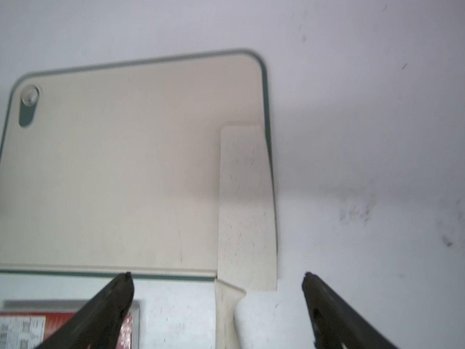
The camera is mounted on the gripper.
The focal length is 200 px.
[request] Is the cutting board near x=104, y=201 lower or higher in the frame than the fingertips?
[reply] higher
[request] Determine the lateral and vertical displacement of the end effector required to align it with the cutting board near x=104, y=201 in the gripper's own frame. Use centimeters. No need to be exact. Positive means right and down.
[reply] (-14, 6)
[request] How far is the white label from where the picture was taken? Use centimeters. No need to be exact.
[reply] 23
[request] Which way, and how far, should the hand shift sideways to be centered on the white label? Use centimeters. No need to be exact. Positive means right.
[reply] -24
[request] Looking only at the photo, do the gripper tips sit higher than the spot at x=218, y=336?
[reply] yes
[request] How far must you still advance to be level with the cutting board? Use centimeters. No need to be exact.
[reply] 15
